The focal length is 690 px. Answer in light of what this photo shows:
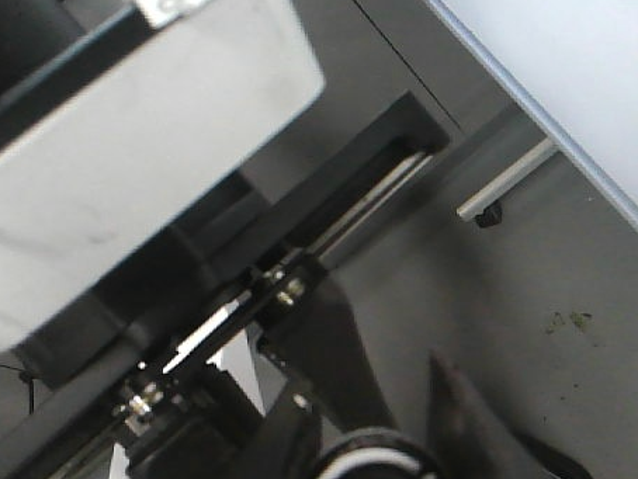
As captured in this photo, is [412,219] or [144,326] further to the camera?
[412,219]

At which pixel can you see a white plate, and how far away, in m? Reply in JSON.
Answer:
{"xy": [118, 159], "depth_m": 0.098}

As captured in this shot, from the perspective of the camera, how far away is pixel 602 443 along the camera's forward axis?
3.328 ft

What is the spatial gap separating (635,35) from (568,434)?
2.625 feet

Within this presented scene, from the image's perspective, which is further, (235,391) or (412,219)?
(412,219)

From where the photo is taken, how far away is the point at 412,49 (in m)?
1.029

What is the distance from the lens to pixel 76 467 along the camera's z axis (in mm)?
170

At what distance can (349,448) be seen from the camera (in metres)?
0.087

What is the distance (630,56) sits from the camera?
1.320 feet

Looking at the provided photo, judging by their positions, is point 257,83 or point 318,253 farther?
point 318,253

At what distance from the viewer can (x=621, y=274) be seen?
3.538 ft

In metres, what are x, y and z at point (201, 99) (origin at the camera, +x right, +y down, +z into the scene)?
(-0.017, -0.020, 0.100)

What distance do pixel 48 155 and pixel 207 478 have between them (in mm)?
95

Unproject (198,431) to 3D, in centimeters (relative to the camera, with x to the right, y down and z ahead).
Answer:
(-2.6, 4.2, 15.5)

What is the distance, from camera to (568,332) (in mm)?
1096

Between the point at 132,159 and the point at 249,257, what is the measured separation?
5.7cm

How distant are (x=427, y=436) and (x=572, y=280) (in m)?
1.109

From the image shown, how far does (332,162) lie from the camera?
17.4 cm
